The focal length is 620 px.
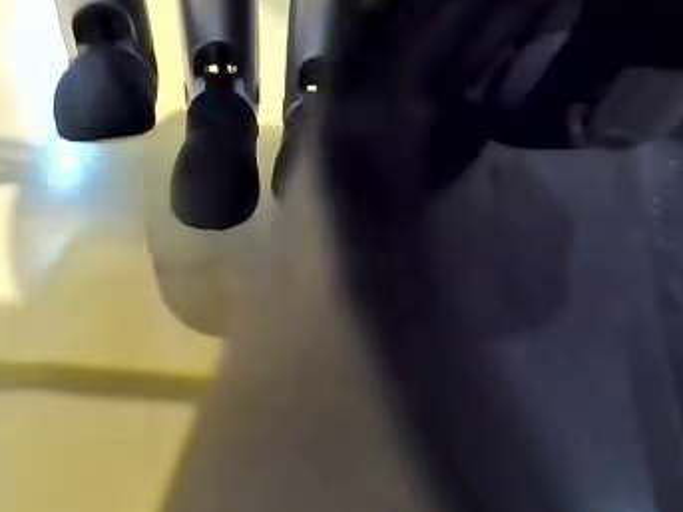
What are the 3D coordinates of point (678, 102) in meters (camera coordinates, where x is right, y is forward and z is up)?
(0.038, 0.075, 0.017)

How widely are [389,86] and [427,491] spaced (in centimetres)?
5.5

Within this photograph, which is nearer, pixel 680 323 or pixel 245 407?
pixel 245 407

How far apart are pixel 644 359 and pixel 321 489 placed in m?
0.067

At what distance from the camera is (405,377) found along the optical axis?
90 mm

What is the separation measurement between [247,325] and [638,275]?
0.265 ft

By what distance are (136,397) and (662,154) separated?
0.141 metres

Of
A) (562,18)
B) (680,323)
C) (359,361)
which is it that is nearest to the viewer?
(562,18)

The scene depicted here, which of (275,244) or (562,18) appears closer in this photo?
(562,18)

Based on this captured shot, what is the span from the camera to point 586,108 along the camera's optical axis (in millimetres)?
79

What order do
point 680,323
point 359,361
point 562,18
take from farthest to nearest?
point 680,323, point 359,361, point 562,18

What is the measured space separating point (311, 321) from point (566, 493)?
0.137 ft

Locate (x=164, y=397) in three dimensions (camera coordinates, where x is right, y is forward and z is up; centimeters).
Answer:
(-2.2, 7.5, -1.7)

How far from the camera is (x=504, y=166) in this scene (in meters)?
0.118

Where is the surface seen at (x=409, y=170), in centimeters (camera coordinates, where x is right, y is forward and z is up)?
(1.0, 10.0, 1.4)

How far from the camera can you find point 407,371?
0.297 feet

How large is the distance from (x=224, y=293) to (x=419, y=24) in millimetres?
44

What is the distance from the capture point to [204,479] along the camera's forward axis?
0.070 meters

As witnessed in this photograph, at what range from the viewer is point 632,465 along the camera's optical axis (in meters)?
0.096

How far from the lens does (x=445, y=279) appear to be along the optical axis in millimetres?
102

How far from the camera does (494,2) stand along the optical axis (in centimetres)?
6.5

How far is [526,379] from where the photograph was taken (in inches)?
3.92
